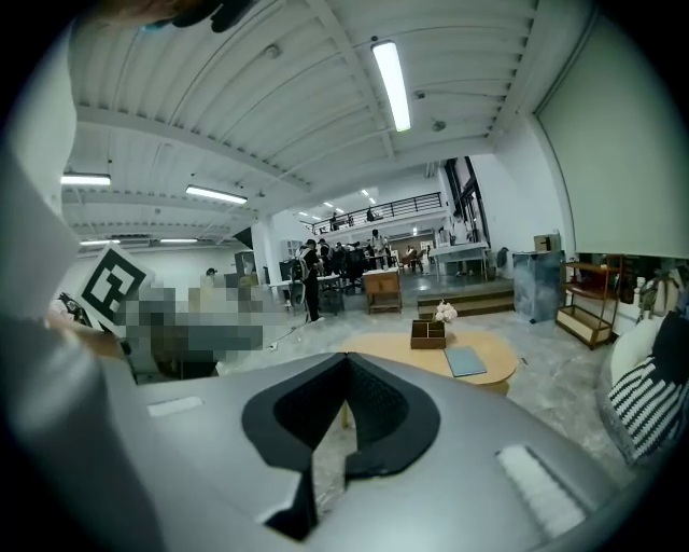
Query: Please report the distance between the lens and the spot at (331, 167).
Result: The spot at (331, 167) has a depth from the camera of 2.69 meters.
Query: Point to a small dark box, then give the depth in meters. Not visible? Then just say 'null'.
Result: (429, 335), 0.81 meters
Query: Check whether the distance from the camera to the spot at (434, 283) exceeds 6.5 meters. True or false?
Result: false
